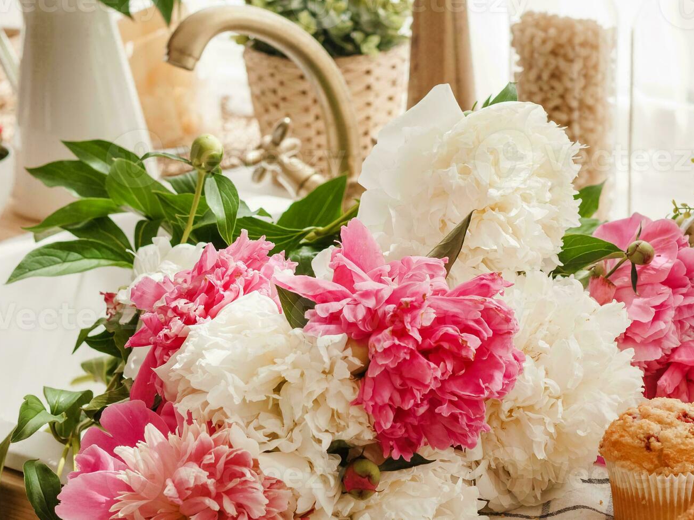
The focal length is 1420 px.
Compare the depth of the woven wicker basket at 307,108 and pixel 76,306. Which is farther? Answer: the woven wicker basket at 307,108
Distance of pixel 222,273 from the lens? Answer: 0.83 m
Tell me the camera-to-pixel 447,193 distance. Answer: 0.83 m
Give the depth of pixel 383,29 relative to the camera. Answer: 1.60 m
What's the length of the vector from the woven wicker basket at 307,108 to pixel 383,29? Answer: 0.12 m
